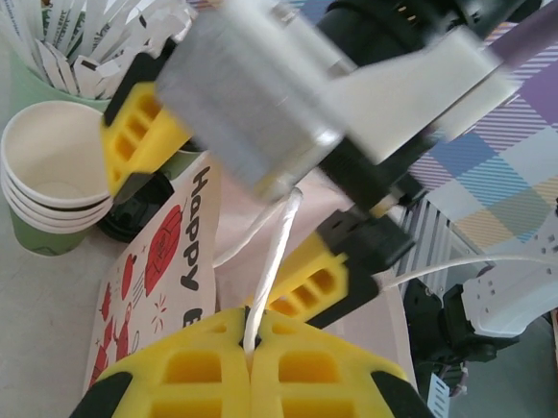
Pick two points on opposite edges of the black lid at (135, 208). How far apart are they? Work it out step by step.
Physical size ≈ 9.0 cm
Endpoints: (109, 235), (166, 178)
Apparent size = √((166 - 109)² + (235 - 178)²) = 81 px
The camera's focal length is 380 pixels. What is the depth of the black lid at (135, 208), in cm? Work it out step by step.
Distance from the camera = focal length · physical size / apparent size = 380 · 9.0 / 81 = 42.2 cm
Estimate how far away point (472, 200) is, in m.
0.75
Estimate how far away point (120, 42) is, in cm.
29.8
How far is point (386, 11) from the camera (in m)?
0.14
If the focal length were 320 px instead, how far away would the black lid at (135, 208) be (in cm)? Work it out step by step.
Distance from the camera = focal length · physical size / apparent size = 320 · 9.0 / 81 = 35.6 cm
